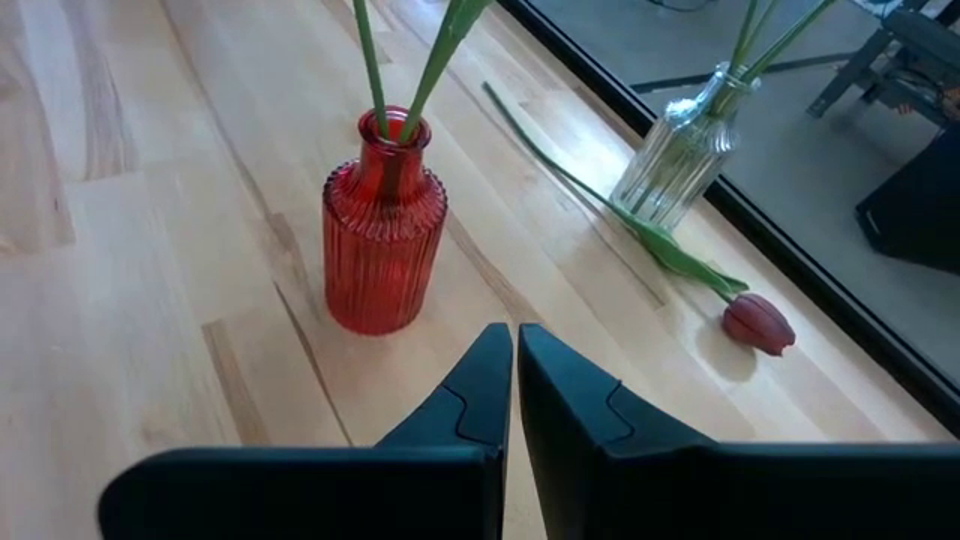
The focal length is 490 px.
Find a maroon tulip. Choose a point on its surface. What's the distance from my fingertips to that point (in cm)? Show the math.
Where the fingertips would meet: at (524, 347), depth ≈ 10.9 cm
Maroon tulip: at (758, 329), depth ≈ 32.1 cm
Ahead = object depth - fingertip depth = 32.1 - 10.9 = 21.2 cm
Right of the fingertips ≈ 17.6 cm
Down from the fingertips ≈ 2.4 cm
Total distance = √(ahead² + right² + down²) = √(21.2² + 17.6² + 2.4²) = 27.7 cm
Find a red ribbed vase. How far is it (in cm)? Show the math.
Location: (384, 195)
Edges: (323, 220), (443, 220)
Size in pixels = 443 - 323 = 120 px
Physical size ≈ 5.6 cm
Depth = focal length · physical size / size in pixels = 490 · 5.6 / 120 = 22.9 cm
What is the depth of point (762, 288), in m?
0.38
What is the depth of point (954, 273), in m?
1.96
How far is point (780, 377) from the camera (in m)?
0.33
